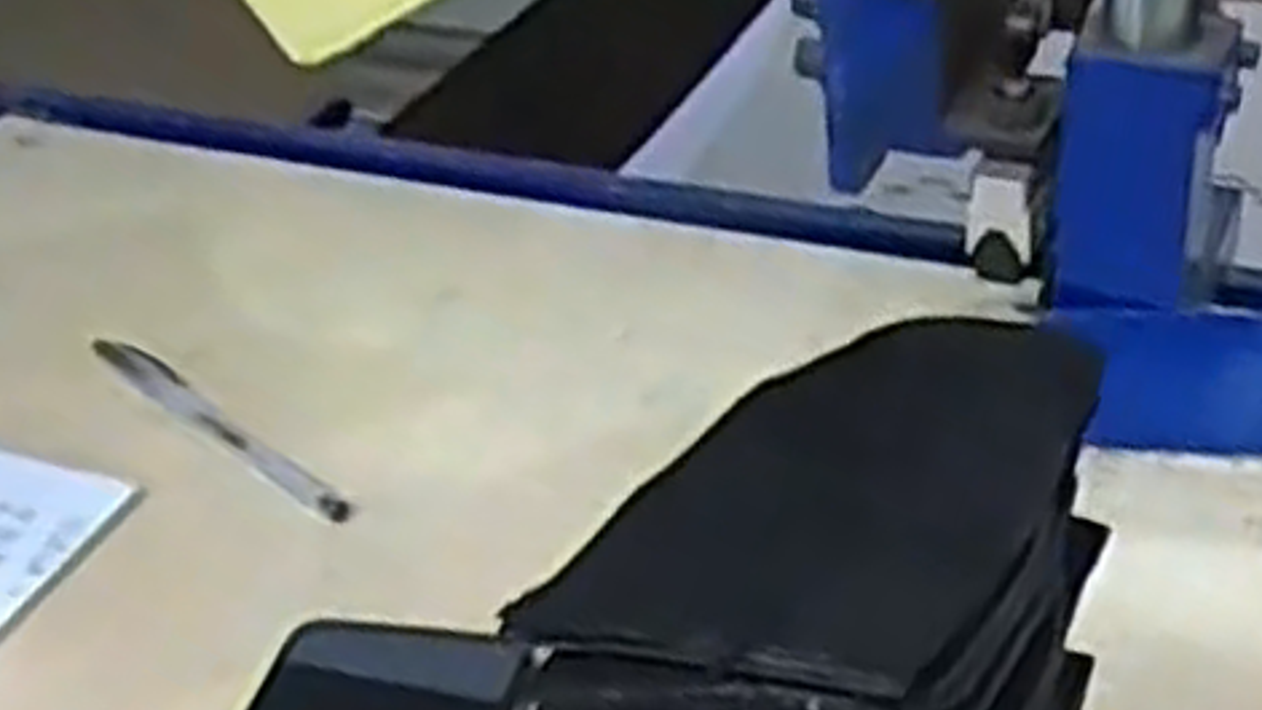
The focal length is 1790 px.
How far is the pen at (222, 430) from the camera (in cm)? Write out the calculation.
Edge pixels: (97, 339), (350, 518)
Physical span parallel to the image plane ≈ 10.7 cm
Span in the image = √((350 − 97)² + (518 − 339)²) = 310 px
Depth = focal length × physical span / span in the image = 1790 × 10.7 / 310 = 61.8 cm
